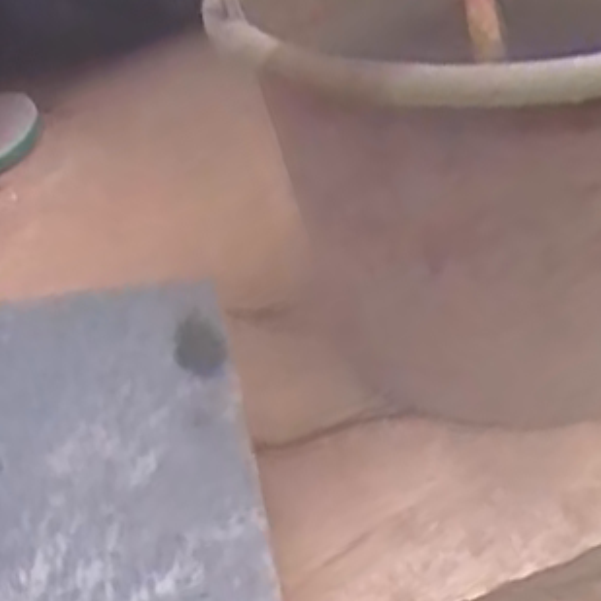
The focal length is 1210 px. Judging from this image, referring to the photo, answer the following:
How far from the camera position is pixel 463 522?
522 mm

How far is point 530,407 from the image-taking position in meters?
0.556

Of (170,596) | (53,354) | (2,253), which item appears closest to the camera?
(170,596)

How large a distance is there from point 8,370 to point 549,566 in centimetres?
23.9

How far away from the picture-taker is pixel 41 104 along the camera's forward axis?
0.872 m

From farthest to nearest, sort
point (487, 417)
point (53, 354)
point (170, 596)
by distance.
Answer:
point (487, 417) > point (53, 354) > point (170, 596)

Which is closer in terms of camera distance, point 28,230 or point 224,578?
point 224,578

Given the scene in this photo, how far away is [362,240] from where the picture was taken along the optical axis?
0.522 meters

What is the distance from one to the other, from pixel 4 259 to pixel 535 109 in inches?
16.44

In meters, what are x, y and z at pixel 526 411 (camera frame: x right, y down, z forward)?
(0.104, 0.051, 0.558)

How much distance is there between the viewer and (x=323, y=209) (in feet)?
1.721

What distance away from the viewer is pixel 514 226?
1.586 ft

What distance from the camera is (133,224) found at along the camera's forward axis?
76.1 centimetres

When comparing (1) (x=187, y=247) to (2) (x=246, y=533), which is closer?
(2) (x=246, y=533)

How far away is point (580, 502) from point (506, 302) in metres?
0.094

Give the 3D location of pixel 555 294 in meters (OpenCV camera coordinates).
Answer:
(0.107, -0.002, 0.509)

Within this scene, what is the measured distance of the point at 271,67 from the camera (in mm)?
488

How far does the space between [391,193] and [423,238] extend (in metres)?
0.028

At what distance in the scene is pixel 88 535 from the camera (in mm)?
472

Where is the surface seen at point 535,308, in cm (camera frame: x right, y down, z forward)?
(10.0, 0.3, 51.5)

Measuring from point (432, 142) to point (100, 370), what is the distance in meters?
0.168

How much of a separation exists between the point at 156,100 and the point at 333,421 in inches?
12.74

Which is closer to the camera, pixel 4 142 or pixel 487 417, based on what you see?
pixel 487 417
